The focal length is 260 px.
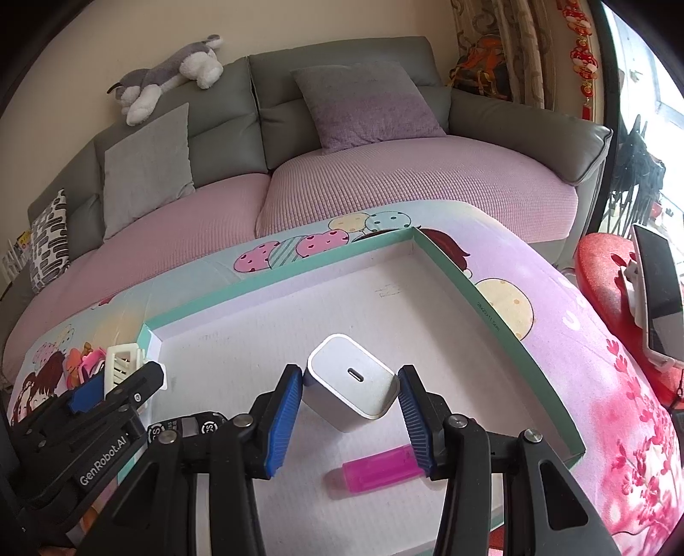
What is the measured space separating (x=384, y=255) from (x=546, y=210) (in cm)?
50.4

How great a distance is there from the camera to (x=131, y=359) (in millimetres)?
144

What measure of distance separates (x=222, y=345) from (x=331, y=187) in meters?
0.353

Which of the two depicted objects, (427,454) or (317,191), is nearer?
(427,454)

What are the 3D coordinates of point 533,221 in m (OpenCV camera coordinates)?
(0.411, -0.178, 0.453)

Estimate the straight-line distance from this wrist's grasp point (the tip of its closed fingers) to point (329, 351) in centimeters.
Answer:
2.5

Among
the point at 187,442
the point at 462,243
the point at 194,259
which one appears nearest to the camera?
the point at 187,442

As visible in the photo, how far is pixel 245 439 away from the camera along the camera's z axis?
0.226ft

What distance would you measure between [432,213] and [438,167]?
222mm

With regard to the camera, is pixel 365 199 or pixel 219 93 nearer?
pixel 365 199

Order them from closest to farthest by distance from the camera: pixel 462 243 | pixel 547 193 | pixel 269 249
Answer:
pixel 462 243, pixel 269 249, pixel 547 193

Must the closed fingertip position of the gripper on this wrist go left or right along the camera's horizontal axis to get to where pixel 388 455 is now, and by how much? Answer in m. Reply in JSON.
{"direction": "right", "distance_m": 0.022}

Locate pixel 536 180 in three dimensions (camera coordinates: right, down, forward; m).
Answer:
(0.445, -0.286, 0.448)

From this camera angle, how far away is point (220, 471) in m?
0.052

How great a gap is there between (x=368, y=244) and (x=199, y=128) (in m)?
0.934

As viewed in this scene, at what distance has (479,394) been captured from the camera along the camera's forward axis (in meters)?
0.147

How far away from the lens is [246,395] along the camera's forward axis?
0.176 m

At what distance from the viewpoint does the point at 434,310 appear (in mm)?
201

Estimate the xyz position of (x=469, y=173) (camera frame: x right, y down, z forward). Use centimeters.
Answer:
(24.9, -26.2, 44.6)

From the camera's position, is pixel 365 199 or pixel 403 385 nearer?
pixel 403 385

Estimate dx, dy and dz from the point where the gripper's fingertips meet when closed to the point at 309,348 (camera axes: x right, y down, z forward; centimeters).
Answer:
(-2.9, -0.1, 6.8)

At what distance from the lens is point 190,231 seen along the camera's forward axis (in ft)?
1.491

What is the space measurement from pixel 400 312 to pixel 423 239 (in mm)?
73

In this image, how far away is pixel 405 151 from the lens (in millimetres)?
564

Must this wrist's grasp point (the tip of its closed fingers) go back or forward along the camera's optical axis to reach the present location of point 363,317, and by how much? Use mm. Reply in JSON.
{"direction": "forward", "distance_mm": 80}

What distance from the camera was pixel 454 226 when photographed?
28.7 cm

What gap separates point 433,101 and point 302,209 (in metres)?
0.816
